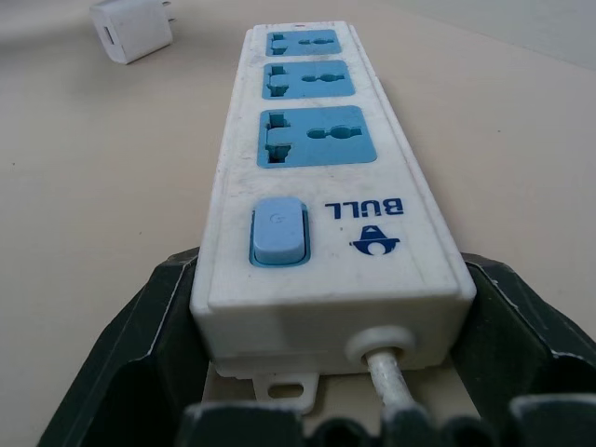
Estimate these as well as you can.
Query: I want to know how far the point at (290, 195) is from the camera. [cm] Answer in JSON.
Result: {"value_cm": 8.7}
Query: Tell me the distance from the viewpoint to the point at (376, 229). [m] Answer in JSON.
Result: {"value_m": 0.079}
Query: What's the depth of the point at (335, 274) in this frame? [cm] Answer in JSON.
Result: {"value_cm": 7.1}
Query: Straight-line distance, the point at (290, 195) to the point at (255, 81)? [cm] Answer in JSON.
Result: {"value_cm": 6.9}
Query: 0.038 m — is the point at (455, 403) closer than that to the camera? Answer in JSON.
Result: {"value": false}
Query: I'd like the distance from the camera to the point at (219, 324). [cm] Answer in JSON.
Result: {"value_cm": 6.9}
